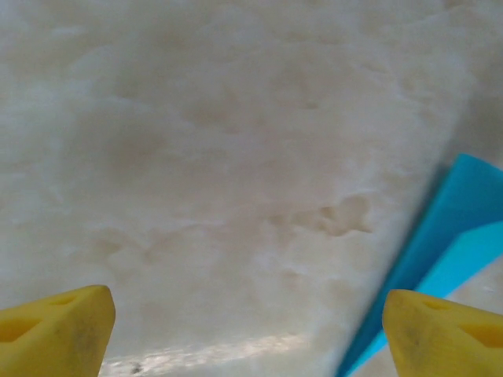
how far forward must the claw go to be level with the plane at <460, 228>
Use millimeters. 111 mm
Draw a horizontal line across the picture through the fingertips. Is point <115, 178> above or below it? Above
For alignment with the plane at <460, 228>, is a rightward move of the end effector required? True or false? True
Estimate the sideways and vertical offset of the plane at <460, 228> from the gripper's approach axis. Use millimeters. Right 147 mm; down 45 mm
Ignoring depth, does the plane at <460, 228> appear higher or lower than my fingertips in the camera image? Higher
